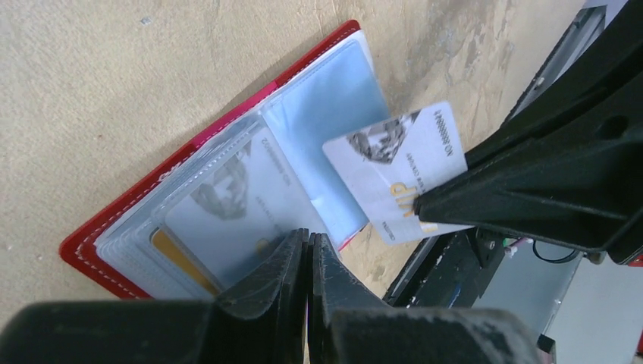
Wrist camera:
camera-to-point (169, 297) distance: 0.123m
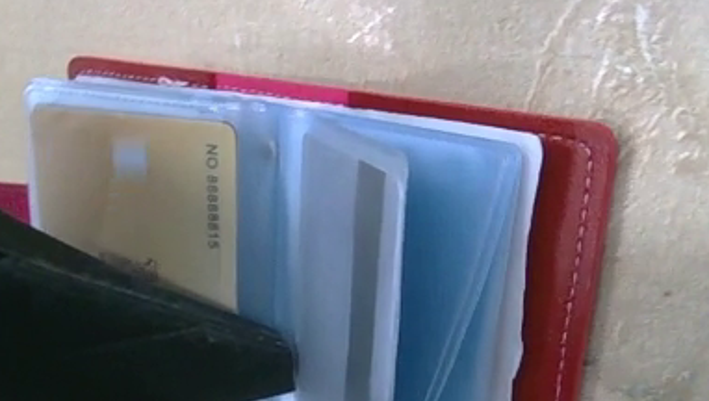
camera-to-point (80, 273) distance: 0.172m
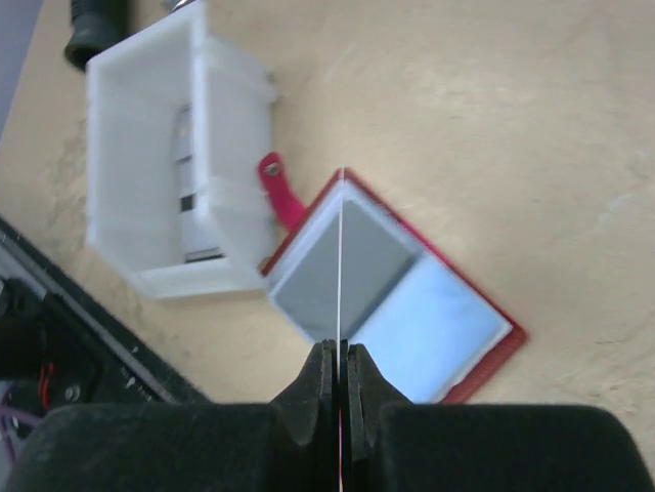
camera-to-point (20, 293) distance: 0.500m
